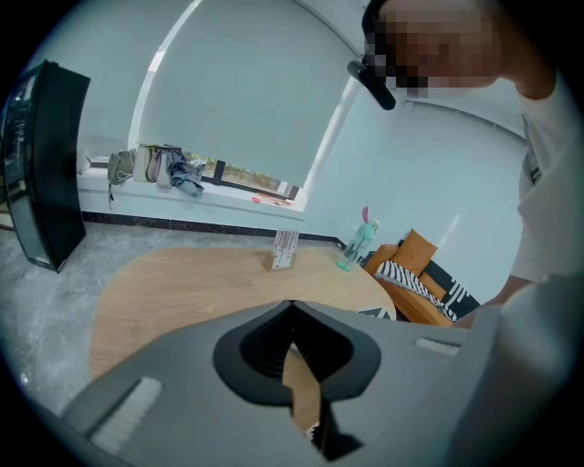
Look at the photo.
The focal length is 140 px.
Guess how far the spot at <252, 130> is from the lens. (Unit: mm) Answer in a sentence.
In this image, the depth of the spot at <252, 130> is roughly 1011 millimetres.
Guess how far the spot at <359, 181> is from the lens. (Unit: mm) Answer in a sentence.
In this image, the depth of the spot at <359, 181> is roughly 1733 millimetres.
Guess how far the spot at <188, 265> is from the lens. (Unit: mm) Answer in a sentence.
In this image, the depth of the spot at <188, 265> is roughly 305 millimetres.
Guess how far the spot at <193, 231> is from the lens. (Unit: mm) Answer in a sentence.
In this image, the depth of the spot at <193, 231> is roughly 1060 millimetres.
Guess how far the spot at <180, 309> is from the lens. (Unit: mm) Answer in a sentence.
In this image, the depth of the spot at <180, 309> is roughly 208 millimetres.
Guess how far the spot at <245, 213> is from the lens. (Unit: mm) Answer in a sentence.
In this image, the depth of the spot at <245, 213> is roughly 1238 millimetres.
